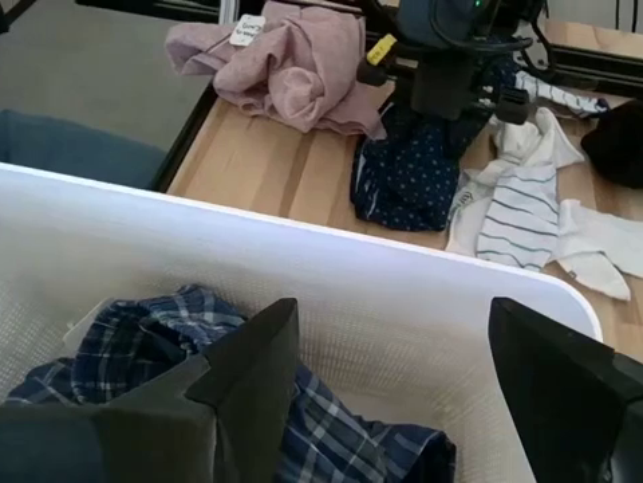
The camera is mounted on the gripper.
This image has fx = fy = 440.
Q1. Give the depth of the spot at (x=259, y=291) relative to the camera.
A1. 0.261 metres

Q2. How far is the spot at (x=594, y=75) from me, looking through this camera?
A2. 0.618 metres

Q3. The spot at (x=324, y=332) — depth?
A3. 0.283 metres

